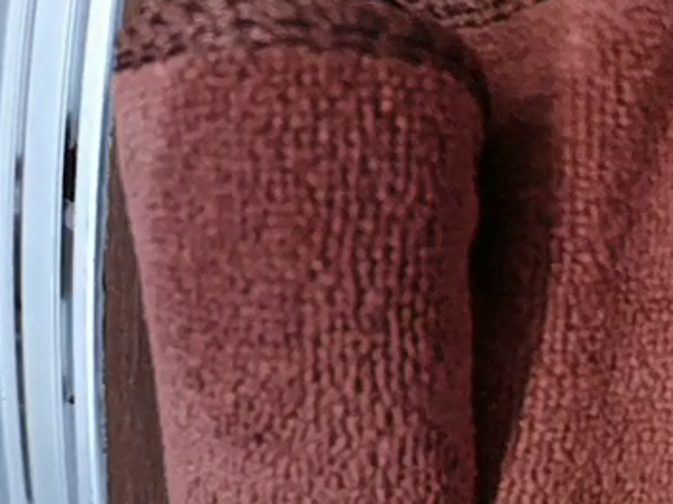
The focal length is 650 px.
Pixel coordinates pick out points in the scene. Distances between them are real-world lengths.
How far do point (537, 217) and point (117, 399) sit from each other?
11.5 cm

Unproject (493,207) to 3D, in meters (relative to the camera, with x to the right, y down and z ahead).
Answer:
(0.018, -0.005, 0.073)

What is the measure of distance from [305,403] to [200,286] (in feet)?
0.054

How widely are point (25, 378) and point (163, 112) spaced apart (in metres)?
0.146

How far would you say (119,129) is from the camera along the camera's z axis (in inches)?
2.79

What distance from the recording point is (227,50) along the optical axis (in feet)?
0.199

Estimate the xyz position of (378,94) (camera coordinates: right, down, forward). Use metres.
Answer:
(0.004, -0.015, 0.061)

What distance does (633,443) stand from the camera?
68 mm

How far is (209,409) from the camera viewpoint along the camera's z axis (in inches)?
2.72

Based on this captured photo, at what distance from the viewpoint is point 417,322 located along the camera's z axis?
0.213 ft

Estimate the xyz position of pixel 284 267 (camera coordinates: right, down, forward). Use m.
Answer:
(-0.005, 0.001, 0.063)

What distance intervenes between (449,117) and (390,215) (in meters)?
0.012

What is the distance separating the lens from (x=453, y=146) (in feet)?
0.212

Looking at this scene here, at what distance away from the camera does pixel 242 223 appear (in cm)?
6.3

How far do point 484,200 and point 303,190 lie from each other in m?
0.024

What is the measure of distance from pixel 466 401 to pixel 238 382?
0.025 m

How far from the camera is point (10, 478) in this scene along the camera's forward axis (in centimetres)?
19.3

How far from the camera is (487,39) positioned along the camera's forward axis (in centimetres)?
7.9
